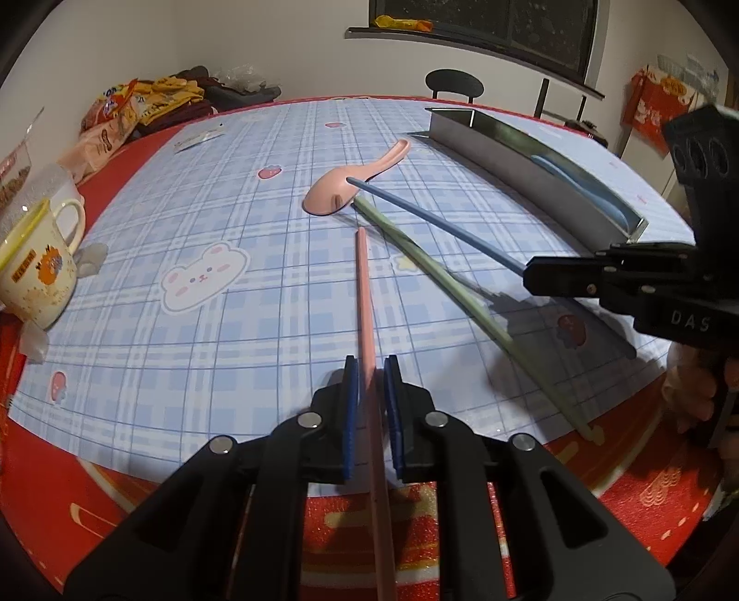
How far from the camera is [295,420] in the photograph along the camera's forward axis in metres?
0.079

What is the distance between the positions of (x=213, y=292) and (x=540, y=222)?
0.270m

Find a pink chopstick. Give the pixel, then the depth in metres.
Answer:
[365, 301], 0.156 metres

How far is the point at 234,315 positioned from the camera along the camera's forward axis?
0.149 m

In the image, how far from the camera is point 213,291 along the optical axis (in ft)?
0.524

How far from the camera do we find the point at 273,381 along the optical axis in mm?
127

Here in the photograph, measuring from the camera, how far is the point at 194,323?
0.144 metres

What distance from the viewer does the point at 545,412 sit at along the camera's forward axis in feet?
0.387

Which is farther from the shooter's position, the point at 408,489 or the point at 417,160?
the point at 417,160

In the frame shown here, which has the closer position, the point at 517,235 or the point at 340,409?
the point at 340,409

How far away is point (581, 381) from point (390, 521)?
129 mm

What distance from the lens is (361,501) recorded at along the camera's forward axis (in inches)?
3.73

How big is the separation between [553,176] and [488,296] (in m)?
0.148

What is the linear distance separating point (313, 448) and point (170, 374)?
105 millimetres

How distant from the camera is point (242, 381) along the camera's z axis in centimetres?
12.6

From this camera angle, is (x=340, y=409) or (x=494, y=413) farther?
(x=494, y=413)

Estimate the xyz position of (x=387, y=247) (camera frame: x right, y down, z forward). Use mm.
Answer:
(12, -33, 187)

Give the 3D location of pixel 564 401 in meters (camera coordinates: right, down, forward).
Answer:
(0.105, 0.056, 0.120)
